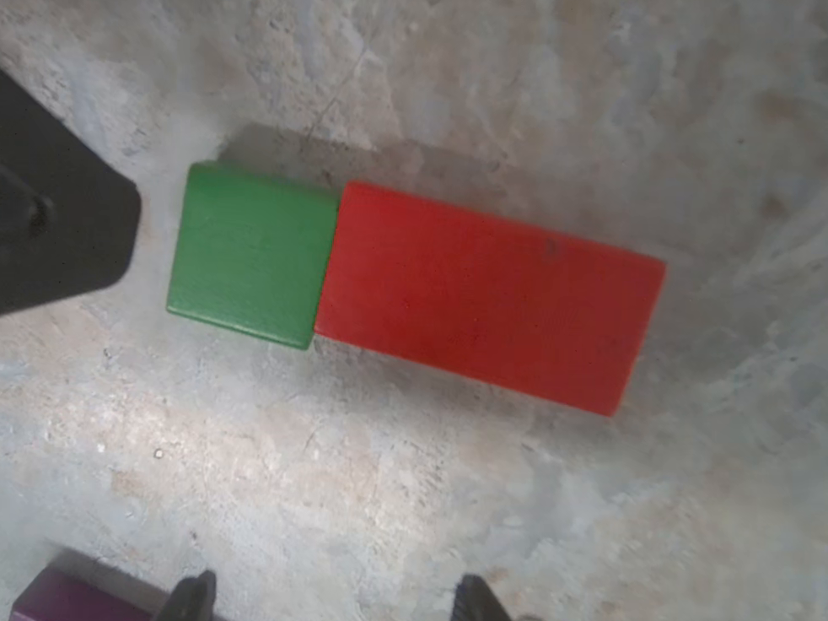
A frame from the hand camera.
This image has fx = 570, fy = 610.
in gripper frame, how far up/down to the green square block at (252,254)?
up: 4.0 centimetres
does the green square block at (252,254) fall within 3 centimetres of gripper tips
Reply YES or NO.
NO
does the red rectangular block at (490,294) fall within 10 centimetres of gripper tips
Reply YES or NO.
YES
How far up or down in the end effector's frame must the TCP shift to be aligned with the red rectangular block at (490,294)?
up: 3.5 centimetres
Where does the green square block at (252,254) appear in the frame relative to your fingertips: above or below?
above
